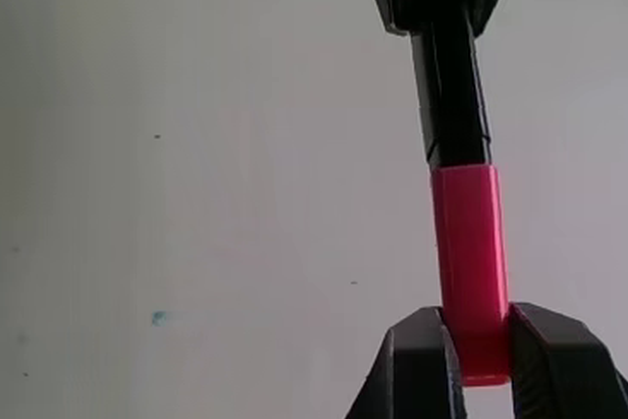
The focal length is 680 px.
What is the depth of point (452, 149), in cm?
10.4
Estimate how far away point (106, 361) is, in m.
0.19
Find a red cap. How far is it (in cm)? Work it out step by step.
Location: (469, 267)
Opposite edges: (463, 166), (482, 384)
Apparent size = sqrt((482 - 463)^2 + (384 - 166)^2) = 219 px
Actual size ≈ 3.3 cm
Depth = focal length * actual size / apparent size = 680 * 3.3 / 219 = 10.2 cm
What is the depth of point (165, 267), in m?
0.20
